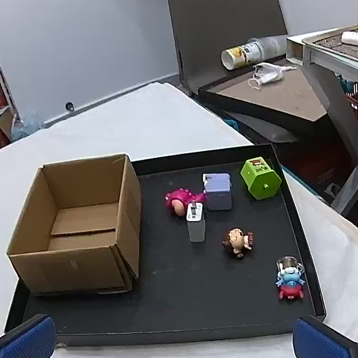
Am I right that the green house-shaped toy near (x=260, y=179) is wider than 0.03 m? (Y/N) Y
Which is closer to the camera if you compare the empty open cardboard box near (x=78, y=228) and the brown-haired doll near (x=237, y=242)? the brown-haired doll
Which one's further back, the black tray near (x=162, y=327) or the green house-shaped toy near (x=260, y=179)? the green house-shaped toy
